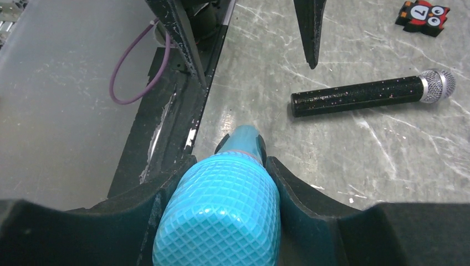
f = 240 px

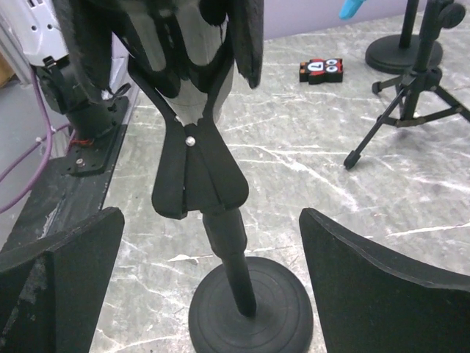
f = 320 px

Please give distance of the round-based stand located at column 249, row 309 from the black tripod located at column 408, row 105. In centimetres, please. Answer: 30.3 centimetres
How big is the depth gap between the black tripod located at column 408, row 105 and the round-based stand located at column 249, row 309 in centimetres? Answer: 12.0 centimetres
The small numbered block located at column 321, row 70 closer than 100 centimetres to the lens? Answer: yes
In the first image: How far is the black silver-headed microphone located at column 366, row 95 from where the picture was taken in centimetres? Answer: 35.5 centimetres
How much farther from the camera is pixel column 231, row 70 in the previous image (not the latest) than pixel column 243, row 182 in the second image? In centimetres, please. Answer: 30.8 centimetres
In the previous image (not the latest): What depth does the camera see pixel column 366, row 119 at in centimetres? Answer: 37.9 centimetres
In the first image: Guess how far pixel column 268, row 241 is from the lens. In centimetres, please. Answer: 7.6 centimetres
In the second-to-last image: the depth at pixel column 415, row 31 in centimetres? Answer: 41.2 centimetres
